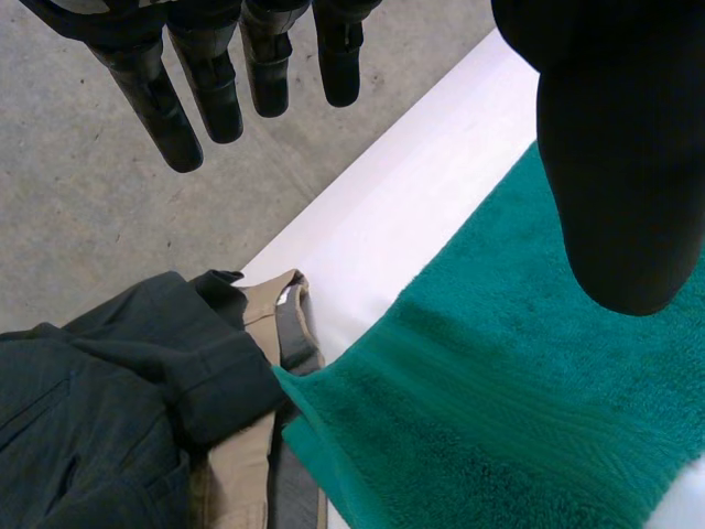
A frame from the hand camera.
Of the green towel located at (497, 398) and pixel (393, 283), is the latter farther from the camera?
Yes
